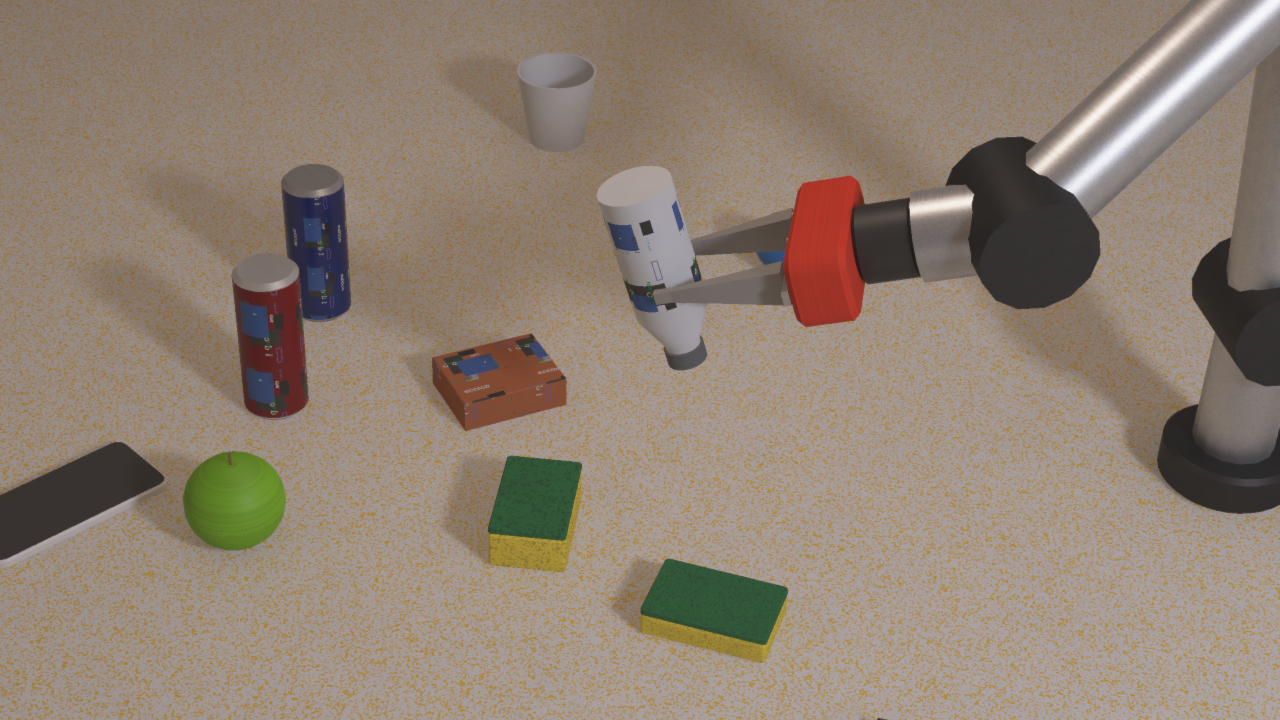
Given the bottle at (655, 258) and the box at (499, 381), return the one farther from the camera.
box

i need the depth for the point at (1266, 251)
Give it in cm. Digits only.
155

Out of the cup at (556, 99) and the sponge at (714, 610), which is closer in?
sponge

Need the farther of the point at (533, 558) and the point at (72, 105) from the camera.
point at (72, 105)

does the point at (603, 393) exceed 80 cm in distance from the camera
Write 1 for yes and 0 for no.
1

